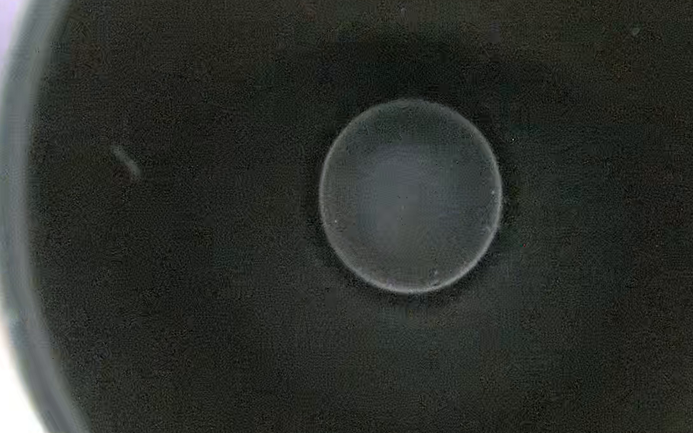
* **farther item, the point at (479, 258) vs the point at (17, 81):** point at (479, 258)
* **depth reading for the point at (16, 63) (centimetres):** 4.7
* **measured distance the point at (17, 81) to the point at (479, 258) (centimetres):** 11.5
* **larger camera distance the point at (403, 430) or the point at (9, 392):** point at (9, 392)
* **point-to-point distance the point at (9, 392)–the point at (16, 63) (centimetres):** 17.0
